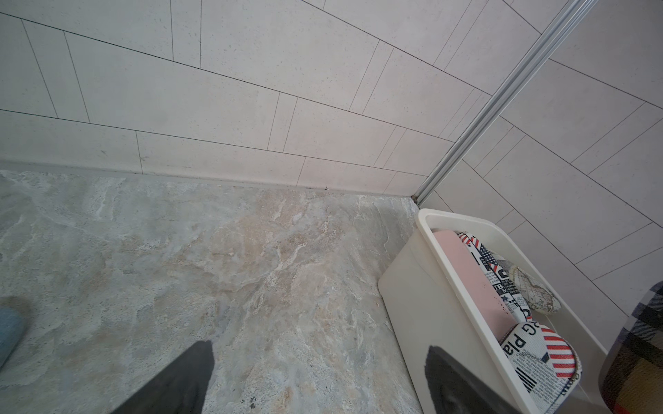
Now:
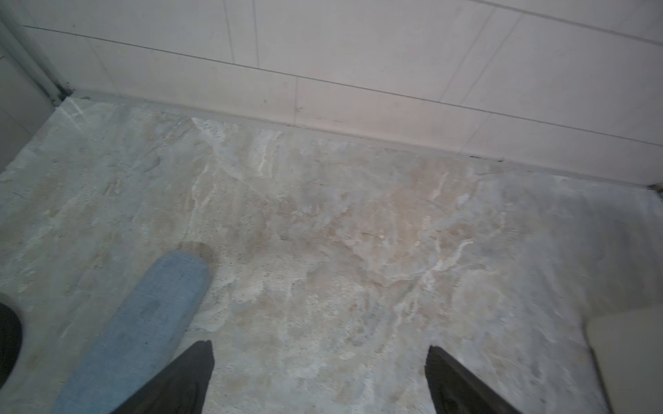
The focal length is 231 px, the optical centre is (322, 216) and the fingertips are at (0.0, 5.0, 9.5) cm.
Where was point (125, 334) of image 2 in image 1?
out of view
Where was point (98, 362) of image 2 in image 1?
out of view
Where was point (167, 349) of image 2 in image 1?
out of view
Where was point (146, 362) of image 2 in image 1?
out of view
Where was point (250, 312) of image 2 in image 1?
[84, 349]
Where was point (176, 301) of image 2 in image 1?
out of view
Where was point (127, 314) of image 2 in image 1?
out of view
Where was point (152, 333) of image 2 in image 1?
out of view
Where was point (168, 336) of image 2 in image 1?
out of view
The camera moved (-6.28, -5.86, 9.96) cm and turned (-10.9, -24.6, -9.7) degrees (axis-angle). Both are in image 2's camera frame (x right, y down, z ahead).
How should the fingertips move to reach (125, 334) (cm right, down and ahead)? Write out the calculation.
Same point in image 1: out of view, so can't triangulate
Depth ~ 20.9 cm
Right of the camera ~ -17.8 cm
Down from the camera ~ 10.0 cm
Offset = (right, down, depth) - fingertips = (-17.8, 10.0, 20.9) - (0.0, 5.0, 9.5) = (-17.8, 5.0, 11.4) cm
Would closing now pinch that exact spot? no
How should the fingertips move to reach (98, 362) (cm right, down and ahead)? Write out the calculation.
Same point in image 1: out of view, so can't triangulate
Depth ~ 20.3 cm
Right of the camera ~ -19.8 cm
Down from the camera ~ 11.9 cm
Offset = (right, down, depth) - fingertips = (-19.8, 11.9, 20.3) - (0.0, 5.0, 9.5) = (-19.8, 6.9, 10.8) cm
Would closing now pinch that exact spot? no
